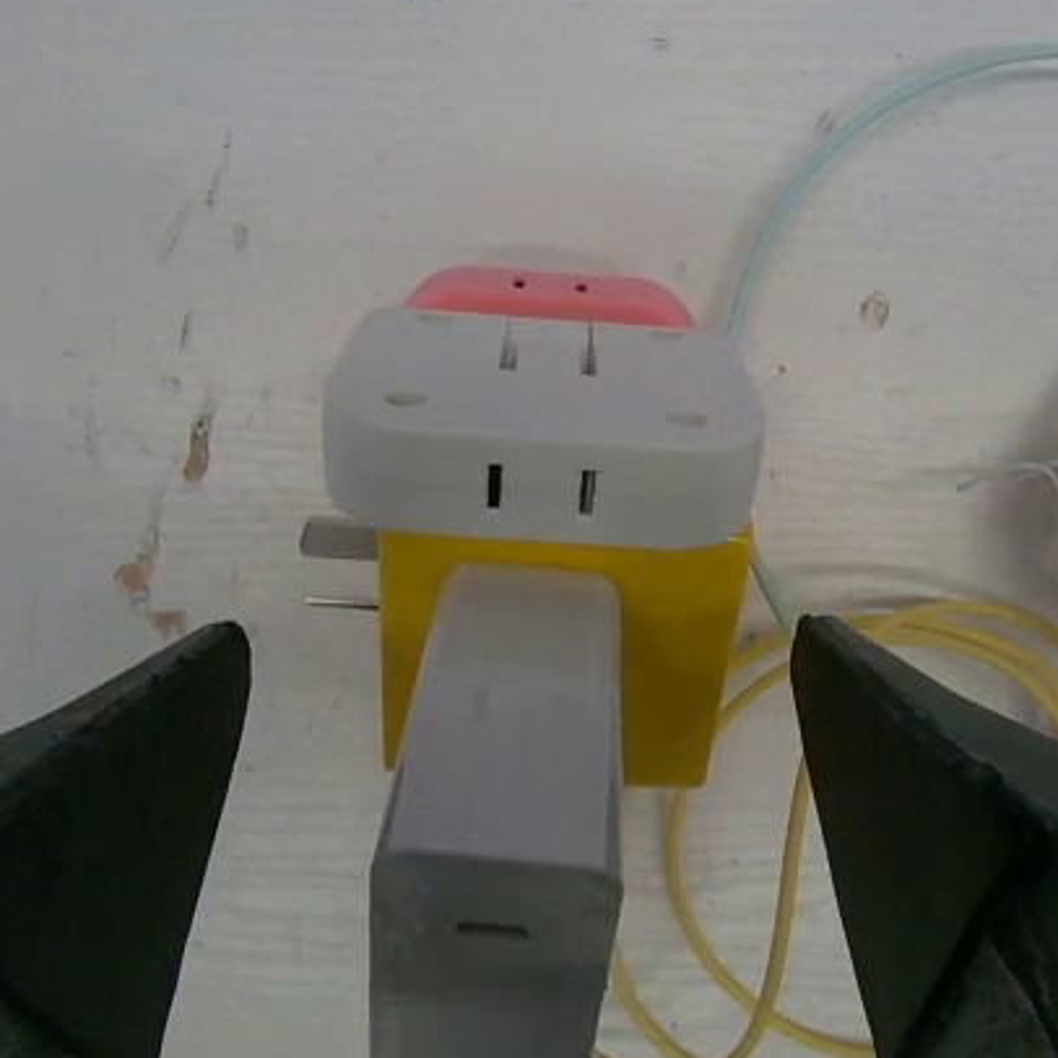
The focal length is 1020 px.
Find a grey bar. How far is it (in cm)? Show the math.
Pixel: (503, 825)
Edges: (383, 826), (619, 826)
Size in pixels = 619 − 383 = 236 px
True size ≈ 2.7 cm
Depth = focal length × true size / size in pixels = 1020 × 2.7 / 236 = 11.7 cm
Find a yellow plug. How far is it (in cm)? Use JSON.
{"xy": [684, 648], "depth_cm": 16.7}
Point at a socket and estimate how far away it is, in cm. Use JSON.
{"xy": [541, 427], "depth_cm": 14.0}
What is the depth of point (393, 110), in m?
0.241
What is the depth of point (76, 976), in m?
0.096
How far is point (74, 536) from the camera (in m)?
0.237
